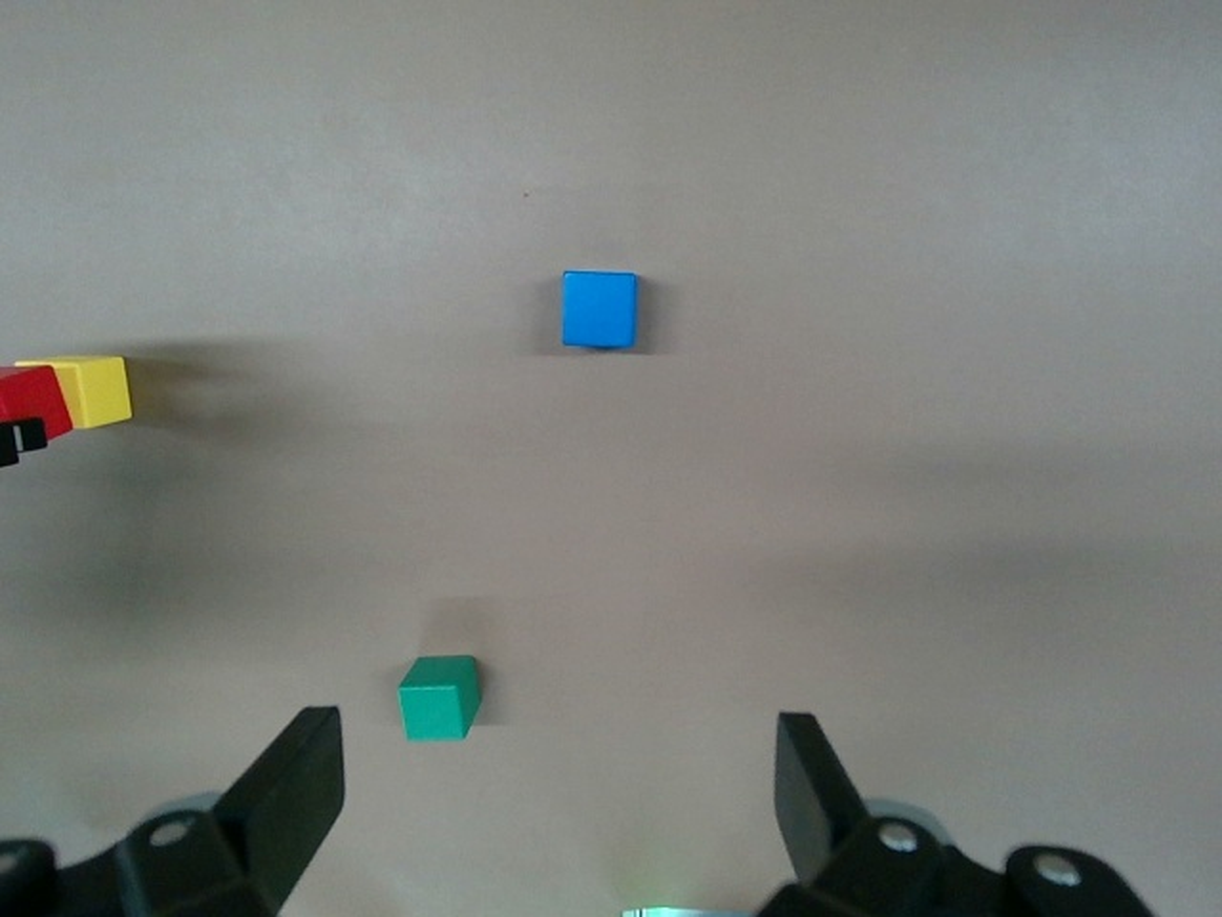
Prompt: Is the blue block seen at <600, 300> small enough across to fit a 6.3 centimeters opening?
Response: Yes

Prompt: If you stretched a string from the yellow cube seen at <90, 383> straight to the blue block seen at <600, 300>, how long would it be in centimeters?
Response: 38.6

